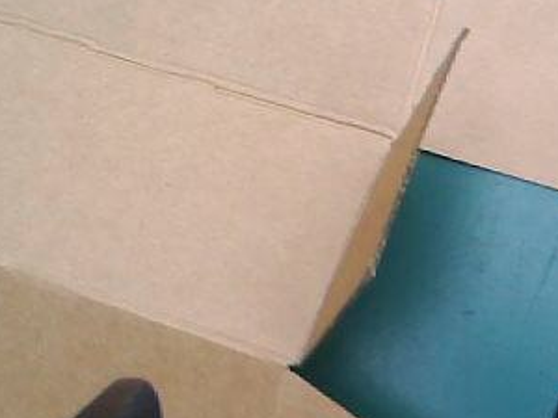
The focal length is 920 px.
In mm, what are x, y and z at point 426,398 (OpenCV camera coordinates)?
(55, 70, 338)

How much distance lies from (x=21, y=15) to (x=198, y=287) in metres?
0.143

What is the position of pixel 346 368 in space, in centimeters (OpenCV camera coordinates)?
(2.6, 6.1, 34.7)

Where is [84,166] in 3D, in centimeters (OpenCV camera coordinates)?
(-7.7, -1.7, 37.3)

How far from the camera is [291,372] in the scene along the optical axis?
0.322 meters

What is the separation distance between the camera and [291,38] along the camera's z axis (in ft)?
1.203

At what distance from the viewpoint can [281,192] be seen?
0.356 metres

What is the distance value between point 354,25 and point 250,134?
6.0 cm

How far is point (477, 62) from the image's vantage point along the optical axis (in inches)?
13.74

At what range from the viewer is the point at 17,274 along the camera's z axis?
36.2 cm

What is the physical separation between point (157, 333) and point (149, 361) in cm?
1.0

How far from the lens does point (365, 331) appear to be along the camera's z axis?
347 millimetres

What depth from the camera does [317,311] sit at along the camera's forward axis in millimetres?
346

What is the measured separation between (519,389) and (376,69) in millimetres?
133

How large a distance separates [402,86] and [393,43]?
0.018 m

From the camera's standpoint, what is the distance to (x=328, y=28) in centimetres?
36.4

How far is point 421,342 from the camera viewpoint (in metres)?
0.341
